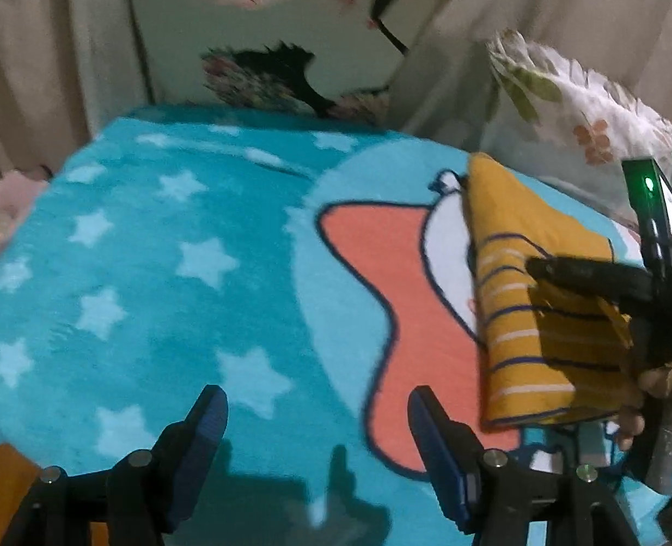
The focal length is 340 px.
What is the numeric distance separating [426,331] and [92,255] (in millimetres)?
324

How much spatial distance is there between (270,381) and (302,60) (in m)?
0.345

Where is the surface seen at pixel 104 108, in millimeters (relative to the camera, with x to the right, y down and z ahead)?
(-362, -276, 395)

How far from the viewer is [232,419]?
0.675 feet

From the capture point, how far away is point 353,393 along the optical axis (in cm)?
22.9

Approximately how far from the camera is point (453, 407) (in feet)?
0.748

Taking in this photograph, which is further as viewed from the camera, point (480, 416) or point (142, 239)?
point (142, 239)

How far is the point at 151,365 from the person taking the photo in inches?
8.62

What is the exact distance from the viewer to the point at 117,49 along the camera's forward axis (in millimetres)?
356

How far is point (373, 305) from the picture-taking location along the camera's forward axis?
0.275m

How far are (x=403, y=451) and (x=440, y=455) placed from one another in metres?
0.147

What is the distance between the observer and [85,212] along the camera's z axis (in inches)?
11.81

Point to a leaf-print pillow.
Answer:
[590,106]

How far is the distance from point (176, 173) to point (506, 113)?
1.432ft

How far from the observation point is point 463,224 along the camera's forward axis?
1.133 feet

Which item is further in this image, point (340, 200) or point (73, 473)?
point (340, 200)

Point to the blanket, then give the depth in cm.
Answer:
[133,275], 26.3 cm

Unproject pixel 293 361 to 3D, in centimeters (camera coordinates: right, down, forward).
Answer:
(-3.1, 6.4, 23.8)

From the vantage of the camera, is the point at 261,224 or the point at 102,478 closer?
the point at 102,478
